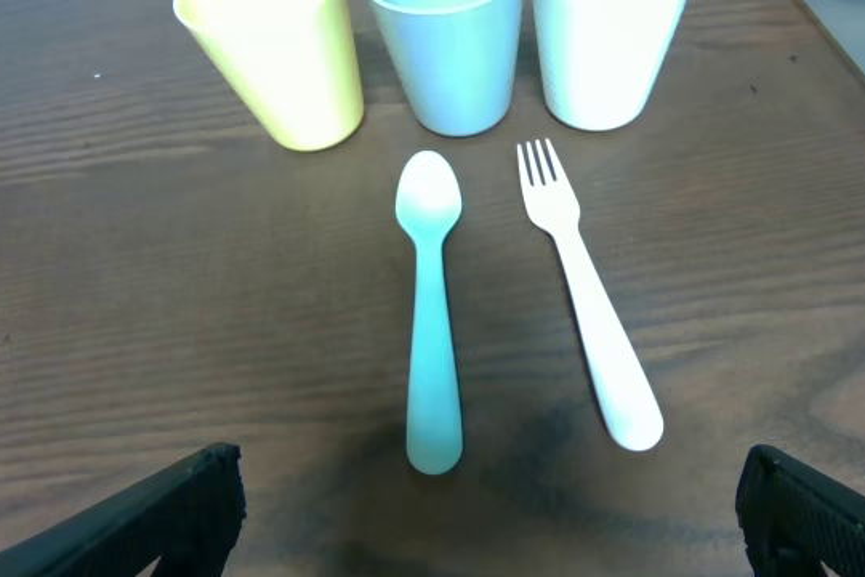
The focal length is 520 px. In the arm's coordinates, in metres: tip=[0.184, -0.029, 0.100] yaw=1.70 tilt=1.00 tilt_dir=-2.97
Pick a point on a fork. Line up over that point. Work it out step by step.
Fork: pixel (630, 409)
Where the gripper would land: (499, 537)
Gap right in the image ~ 0.052 m
Gap up in the image ~ 0.046 m
Image right, in the arm's axes = (cos(yaw), sin(yaw)) = (cos(1.70), sin(1.70)) = (-0.129, 0.992)
Image up, in the arm's axes = (-sin(yaw), cos(yaw)) = (-0.992, -0.129)
Move = gap right * image right + gap up * image up = 0.052 * (-0.129, 0.992) + 0.046 * (-0.992, -0.129) = (-0.052, 0.046) m
New position = tip + move = (0.184, -0.029) + (-0.052, 0.046) = (0.132, 0.017) m
Length of the move = sqrt((-0.052)**2 + 0.046**2) = 0.069 m
Already lined up (within 0.02 m)? 0.069 >= 0.02, so no
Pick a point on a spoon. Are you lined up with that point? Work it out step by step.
Spoon: pixel (426, 207)
Where the gripper would land: (499, 537)
Gap right in the image ~ -0.034 m
Gap up in the image ~ 0.150 m
Image right, in the arm's axes = (cos(yaw), sin(yaw)) = (cos(1.70), sin(1.70)) = (-0.129, 0.992)
Image up, in the arm's axes = (-sin(yaw), cos(yaw)) = (-0.992, -0.129)
Move = gap right * image right + gap up * image up = -0.034 * (-0.129, 0.992) + 0.150 * (-0.992, -0.129) = (-0.144, -0.053) m
New position = tip + move = (0.184, -0.029) + (-0.144, -0.053) = (0.040, -0.082) m
Length of the move = sqrt((-0.144)**2 + (-0.053)**2) = 0.153 m
Lined up (within 0.02 m)? 0.153 >= 0.02, so no
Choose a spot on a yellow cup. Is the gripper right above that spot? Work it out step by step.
Yellow cup: pixel (277, 42)
Where the gripper would land: (499, 537)
Gap right in the image ~ -0.092 m
Gap up in the image ~ 0.189 m
Image right, in the arm's axes = (cos(yaw), sin(yaw)) = (cos(1.70), sin(1.70)) = (-0.129, 0.992)
Image up, in the arm's axes = (-sin(yaw), cos(yaw)) = (-0.992, -0.129)
Move = gap right * image right + gap up * image up = -0.092 * (-0.129, 0.992) + 0.189 * (-0.992, -0.129) = (-0.176, -0.116) m
New position = tip + move = (0.184, -0.029) + (-0.176, -0.116) = (0.008, -0.145) m
Length of the move = sqrt((-0.176)**2 + (-0.116)**2) = 0.211 m
Lined up (within 0.02 m)? 0.211 >= 0.02, so no
